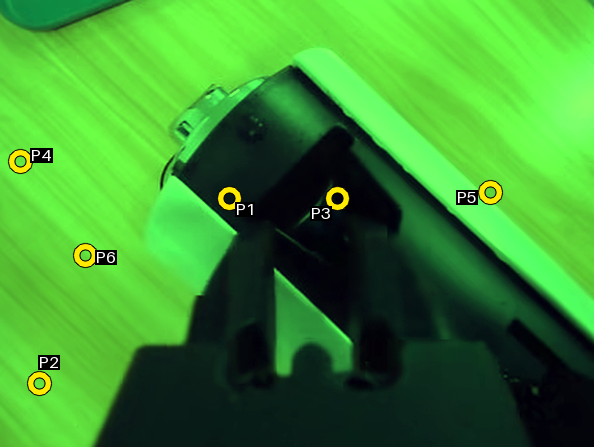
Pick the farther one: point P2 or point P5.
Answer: point P5
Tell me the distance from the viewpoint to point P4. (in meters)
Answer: 0.330
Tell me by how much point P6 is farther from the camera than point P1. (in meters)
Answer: 0.205
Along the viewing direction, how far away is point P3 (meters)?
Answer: 0.120
